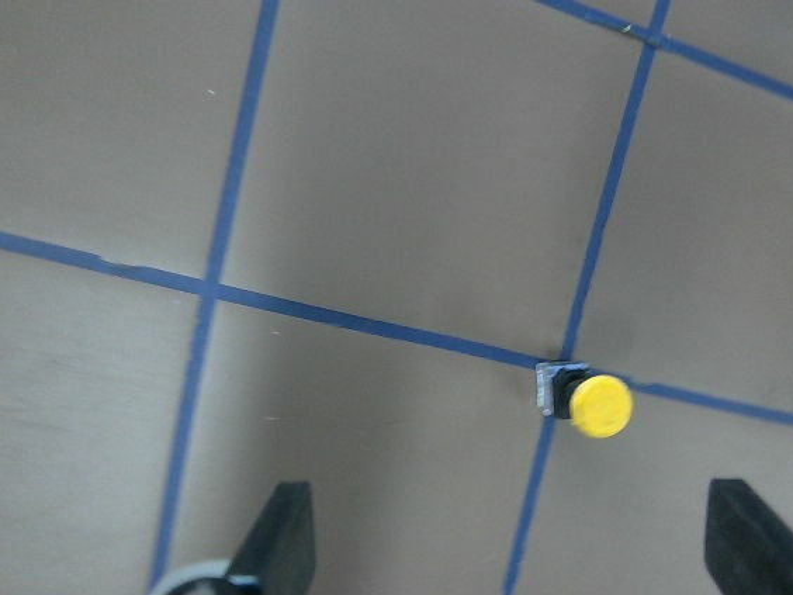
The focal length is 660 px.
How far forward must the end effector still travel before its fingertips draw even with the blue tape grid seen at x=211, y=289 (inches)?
10.0
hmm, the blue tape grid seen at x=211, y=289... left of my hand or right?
left
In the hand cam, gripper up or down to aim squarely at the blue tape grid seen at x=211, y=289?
up
